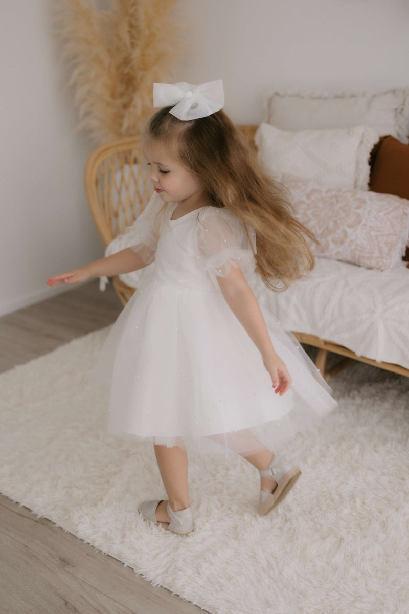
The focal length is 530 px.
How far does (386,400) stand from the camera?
1631mm

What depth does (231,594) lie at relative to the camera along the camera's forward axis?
1.01 meters

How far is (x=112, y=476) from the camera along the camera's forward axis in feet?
4.42

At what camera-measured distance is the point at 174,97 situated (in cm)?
102

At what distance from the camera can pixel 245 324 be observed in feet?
3.33

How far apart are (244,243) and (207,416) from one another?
1.18 ft

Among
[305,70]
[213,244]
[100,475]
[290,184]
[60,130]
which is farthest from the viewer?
[60,130]

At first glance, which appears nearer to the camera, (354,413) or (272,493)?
(272,493)

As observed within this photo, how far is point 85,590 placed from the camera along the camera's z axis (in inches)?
41.0

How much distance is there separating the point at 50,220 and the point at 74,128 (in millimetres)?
464

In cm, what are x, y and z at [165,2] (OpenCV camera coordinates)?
(-16, -126, 218)

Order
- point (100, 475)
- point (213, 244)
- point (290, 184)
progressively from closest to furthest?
point (213, 244) < point (100, 475) < point (290, 184)

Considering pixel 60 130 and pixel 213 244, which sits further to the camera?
pixel 60 130

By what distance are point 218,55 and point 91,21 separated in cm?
56

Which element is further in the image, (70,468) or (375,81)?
(375,81)

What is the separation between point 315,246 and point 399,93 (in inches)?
27.7

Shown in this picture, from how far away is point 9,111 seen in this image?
7.48ft

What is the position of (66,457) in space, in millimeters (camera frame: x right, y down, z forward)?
(-374, 405, 1421)

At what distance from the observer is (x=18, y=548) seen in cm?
114

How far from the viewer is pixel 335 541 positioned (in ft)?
3.70

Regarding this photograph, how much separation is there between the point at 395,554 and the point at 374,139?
1323 mm

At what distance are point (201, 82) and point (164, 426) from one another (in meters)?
1.95

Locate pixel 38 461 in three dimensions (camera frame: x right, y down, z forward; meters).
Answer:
(-0.44, 0.41, 1.40)
